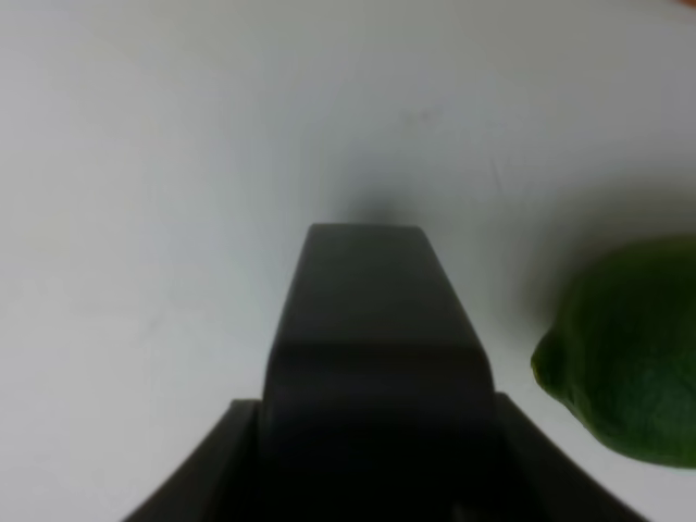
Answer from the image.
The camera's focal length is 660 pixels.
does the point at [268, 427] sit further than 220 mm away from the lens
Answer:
nope
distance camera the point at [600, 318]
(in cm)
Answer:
18.3 cm
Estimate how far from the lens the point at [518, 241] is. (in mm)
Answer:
212 mm
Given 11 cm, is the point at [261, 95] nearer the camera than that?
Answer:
nope
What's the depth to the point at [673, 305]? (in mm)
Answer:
172 mm
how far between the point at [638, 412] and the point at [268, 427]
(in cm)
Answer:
11.8 cm
